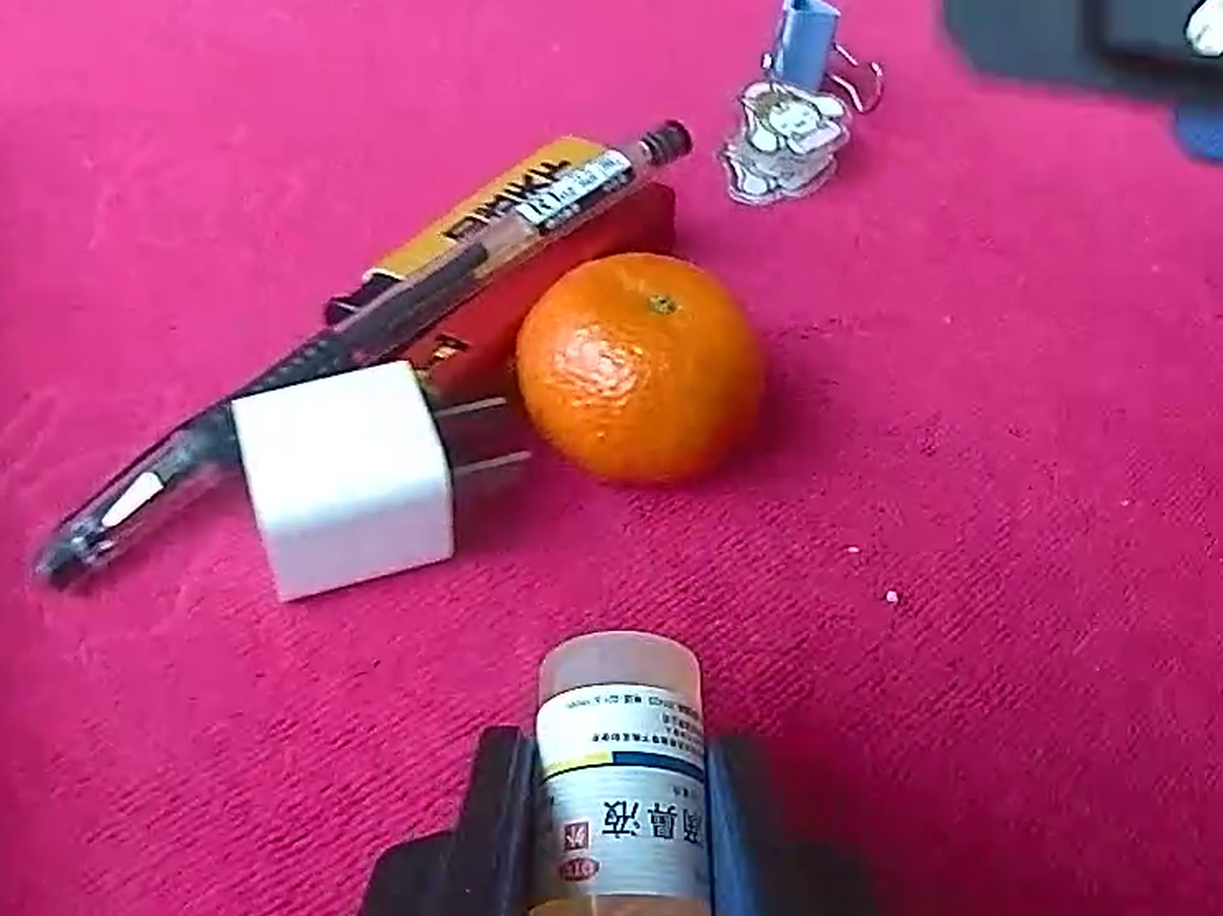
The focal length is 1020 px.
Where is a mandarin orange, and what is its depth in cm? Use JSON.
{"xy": [643, 369], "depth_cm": 15.8}
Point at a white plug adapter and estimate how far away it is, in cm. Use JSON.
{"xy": [346, 485], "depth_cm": 14.1}
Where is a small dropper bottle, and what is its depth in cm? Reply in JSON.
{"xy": [622, 847], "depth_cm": 10.4}
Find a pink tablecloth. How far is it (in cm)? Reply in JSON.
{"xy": [1121, 600], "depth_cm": 16.6}
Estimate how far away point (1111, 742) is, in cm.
14.9
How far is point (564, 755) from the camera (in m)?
0.112
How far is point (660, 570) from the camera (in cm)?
16.4
